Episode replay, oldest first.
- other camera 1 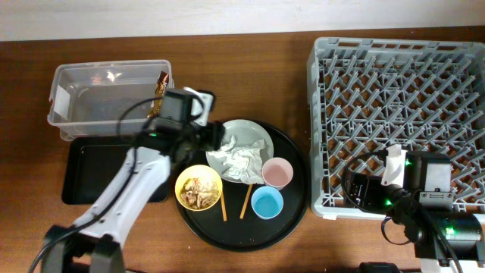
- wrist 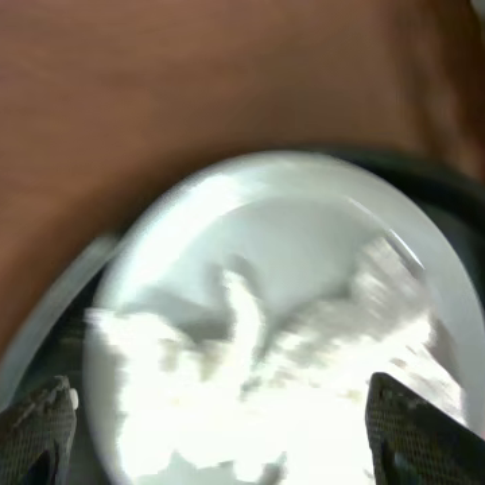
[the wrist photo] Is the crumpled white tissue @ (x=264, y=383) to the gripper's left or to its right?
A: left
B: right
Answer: B
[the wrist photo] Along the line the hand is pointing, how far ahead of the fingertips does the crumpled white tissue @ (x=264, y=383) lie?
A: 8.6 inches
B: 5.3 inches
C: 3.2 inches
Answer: C
